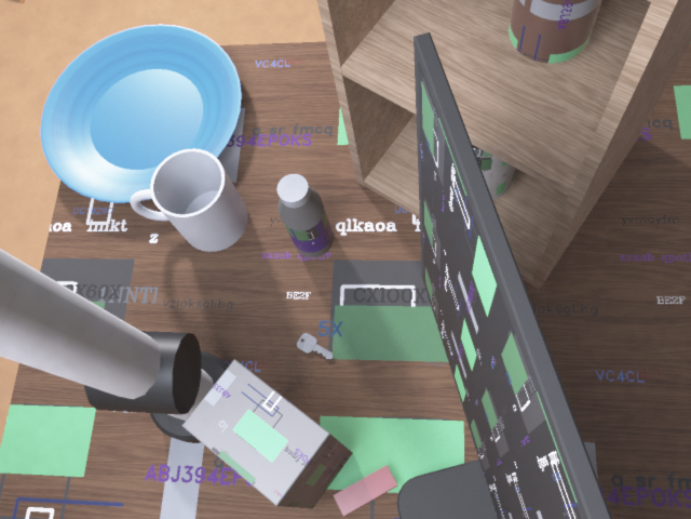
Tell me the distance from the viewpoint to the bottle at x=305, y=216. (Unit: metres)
0.656 m
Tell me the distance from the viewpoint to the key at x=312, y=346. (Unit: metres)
0.705 m
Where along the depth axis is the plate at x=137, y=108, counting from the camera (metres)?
0.842 m
